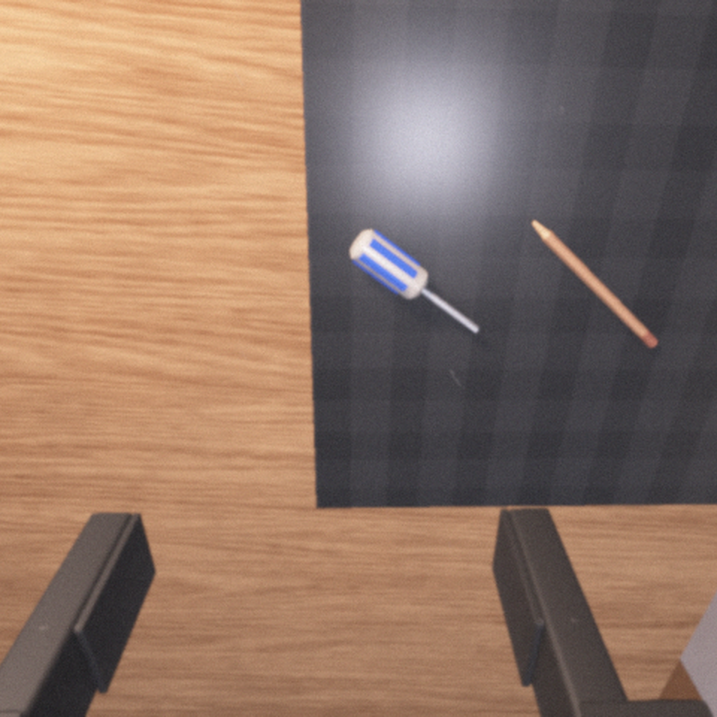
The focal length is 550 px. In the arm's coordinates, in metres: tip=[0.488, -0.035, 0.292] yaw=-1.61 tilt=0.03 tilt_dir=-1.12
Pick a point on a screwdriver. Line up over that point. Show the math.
Screwdriver: pixel (398, 271)
Where the gripper would land: (339, 246)
Error right in the image ~ 0.035 m
Error up in the image ~ -0.010 m
Image right, in the arm's axes = (cos(yaw), sin(yaw)) = (cos(-1.61), sin(-1.61)) = (-0.039, -0.999)
Image up, in the arm's axes = (-sin(yaw), cos(yaw)) = (0.999, -0.039)
Move = error right * image right + error up * image up = 0.035 * (-0.039, -0.999) + (-0.010) * (0.999, -0.039) = (-0.011, -0.035) m
Goal = tip + move = (0.488, -0.035) + (-0.011, -0.035) = (0.477, -0.070) m
Length of the move = sqrt((-0.011)**2 + (-0.035)**2) = 0.037 m
Lined up before moving (within 0.02 m)? 0.037 >= 0.02, so no
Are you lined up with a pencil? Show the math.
Pencil: pixel (595, 284)
Where the gripper would land: (339, 246)
Error right in the image ~ 0.165 m
Error up in the image ~ -0.025 m
Image right, in the arm's axes = (cos(yaw), sin(yaw)) = (cos(-1.61), sin(-1.61)) = (-0.039, -0.999)
Image up, in the arm's axes = (-sin(yaw), cos(yaw)) = (0.999, -0.039)
Move = error right * image right + error up * image up = 0.165 * (-0.039, -0.999) + (-0.025) * (0.999, -0.039) = (-0.031, -0.164) m
Goal = tip + move = (0.488, -0.035) + (-0.031, -0.164) = (0.457, -0.199) m
Length of the move = sqrt((-0.031)**2 + (-0.164)**2) = 0.167 m
Lined up (within 0.02 m)? 0.167 >= 0.02, so no
